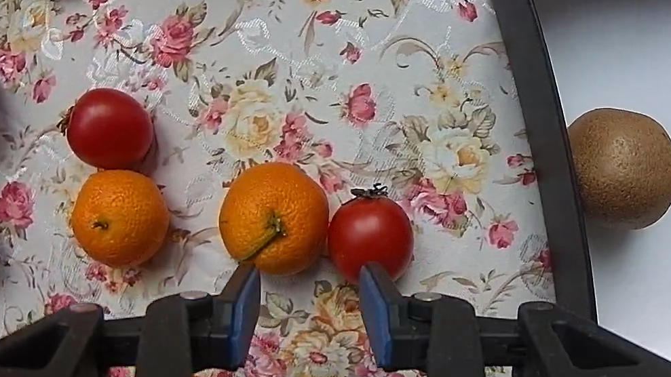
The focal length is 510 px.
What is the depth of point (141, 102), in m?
0.21
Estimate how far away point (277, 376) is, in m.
0.20
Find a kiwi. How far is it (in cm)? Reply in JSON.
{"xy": [625, 157], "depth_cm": 16.1}
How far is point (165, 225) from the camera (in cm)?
19.7
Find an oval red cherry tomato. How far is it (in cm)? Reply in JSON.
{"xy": [368, 228], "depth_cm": 18.1}
